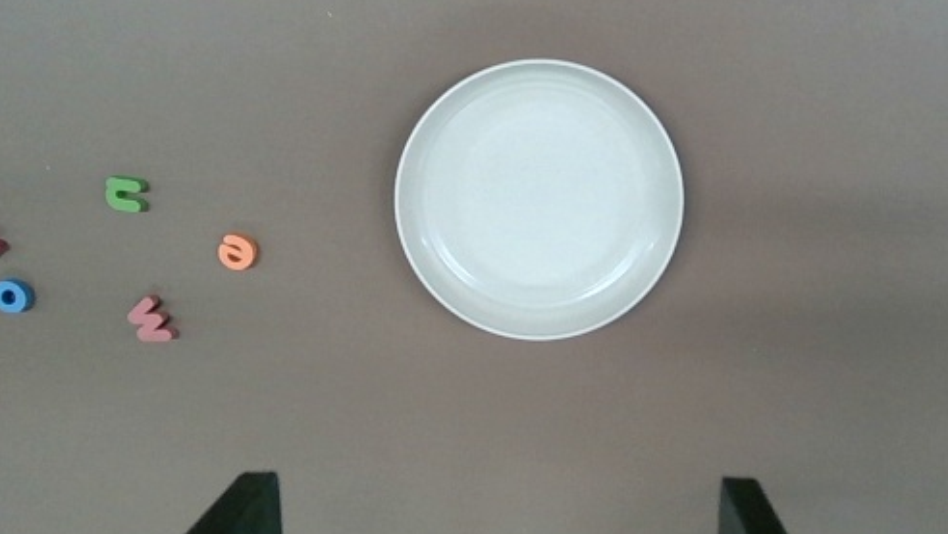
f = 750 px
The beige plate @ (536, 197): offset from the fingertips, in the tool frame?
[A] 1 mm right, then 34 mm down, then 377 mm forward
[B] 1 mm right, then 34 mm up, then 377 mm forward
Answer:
[B] 1 mm right, then 34 mm up, then 377 mm forward
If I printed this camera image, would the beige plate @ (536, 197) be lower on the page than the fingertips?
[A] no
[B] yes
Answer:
[A] no
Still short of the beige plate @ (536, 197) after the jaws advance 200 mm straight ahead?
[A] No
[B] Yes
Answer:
[B] Yes
